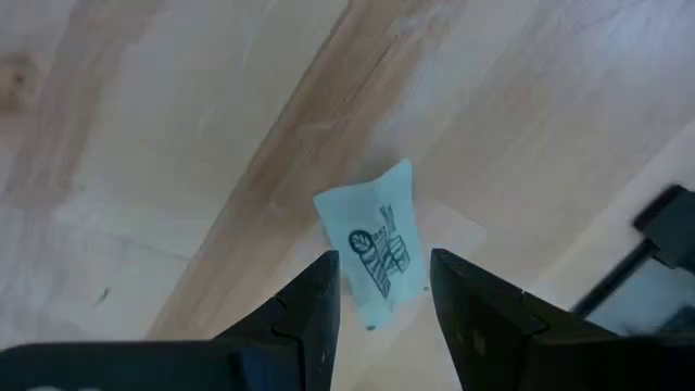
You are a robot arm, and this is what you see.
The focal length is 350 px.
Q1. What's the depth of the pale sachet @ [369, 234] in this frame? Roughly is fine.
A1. Roughly 5 in.

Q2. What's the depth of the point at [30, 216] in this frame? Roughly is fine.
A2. Roughly 4 in.

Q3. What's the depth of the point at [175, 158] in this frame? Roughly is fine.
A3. Roughly 4 in.

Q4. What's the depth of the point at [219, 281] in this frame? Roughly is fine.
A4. Roughly 5 in.

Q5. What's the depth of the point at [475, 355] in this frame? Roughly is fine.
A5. Roughly 3 in.

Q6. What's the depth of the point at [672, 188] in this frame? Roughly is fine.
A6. Roughly 6 in.

